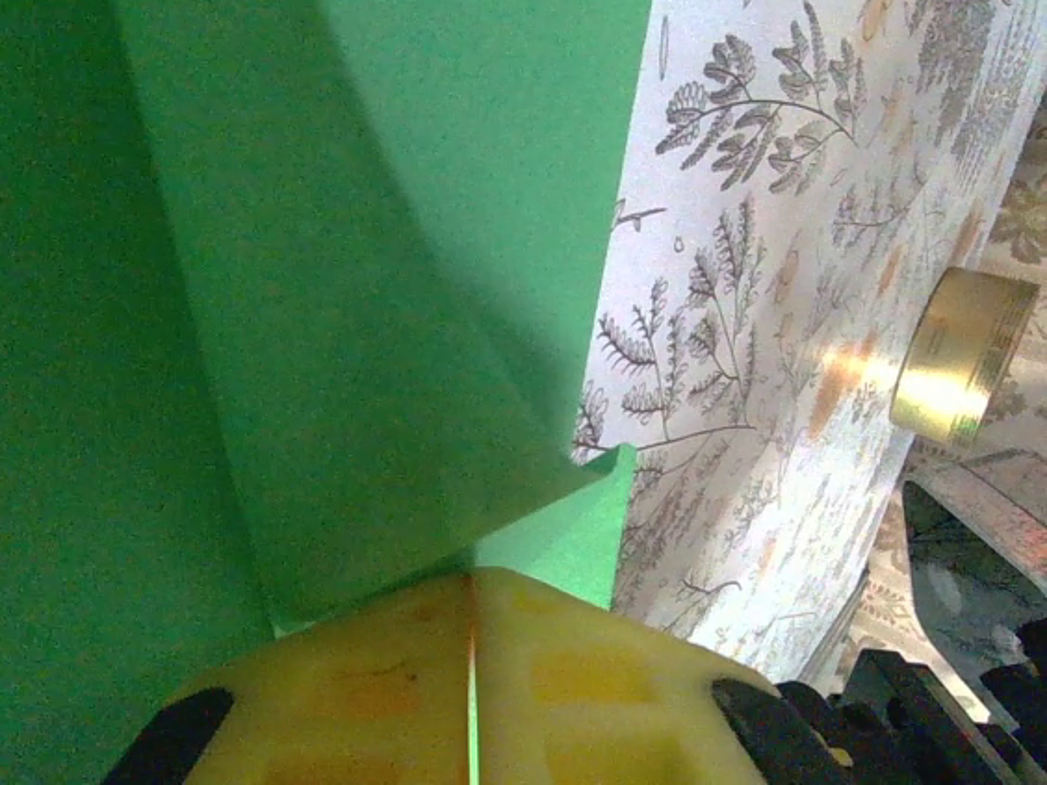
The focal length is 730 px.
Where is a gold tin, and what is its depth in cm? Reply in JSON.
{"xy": [975, 320], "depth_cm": 36.8}
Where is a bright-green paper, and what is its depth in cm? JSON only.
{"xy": [64, 561], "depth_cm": 5.9}
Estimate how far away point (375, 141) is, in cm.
7.0
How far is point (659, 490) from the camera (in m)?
0.160
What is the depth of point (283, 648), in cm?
7.1
